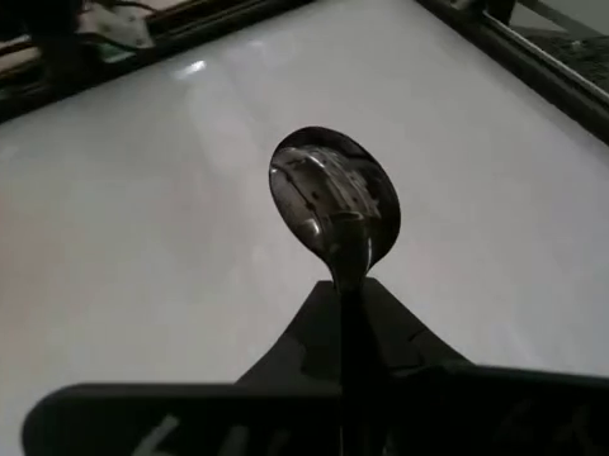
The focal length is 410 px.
Work out how far the single dark spoon at <335, 203> is from the camera's viewpoint. In centimetres, please.
10.8 cm
Which is farther away in this picture, the point at <173, 290> or the point at <288, 364>?
the point at <173, 290>
Which is farther out, the point at <56, 160> or the point at <574, 419>?
the point at <56, 160>
Guess how far the point at <135, 217> is from the lens. In centimetres, please.
33.3 cm
From where this photo was taken, how far away is the point at <470, 58>, in centimetres?
39.5 cm
Say the depth of the point at <50, 110>. In centimetres, please.
42.9 cm
